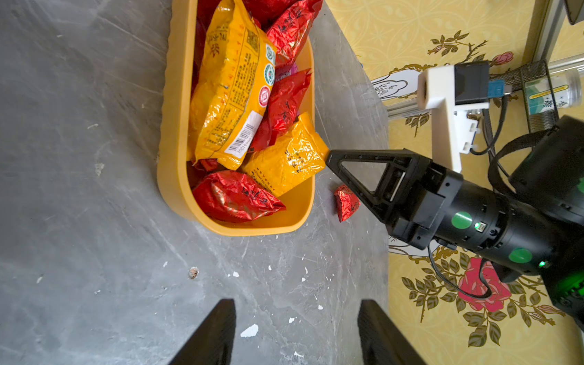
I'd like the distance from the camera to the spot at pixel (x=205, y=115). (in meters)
0.156 m
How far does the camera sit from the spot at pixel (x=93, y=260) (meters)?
0.163 m
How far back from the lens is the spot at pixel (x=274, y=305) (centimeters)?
30.3 cm
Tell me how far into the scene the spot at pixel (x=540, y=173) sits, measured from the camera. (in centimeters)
17.9 cm
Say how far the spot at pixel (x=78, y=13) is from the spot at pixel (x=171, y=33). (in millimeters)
62 mm
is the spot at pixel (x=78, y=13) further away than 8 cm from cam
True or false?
true
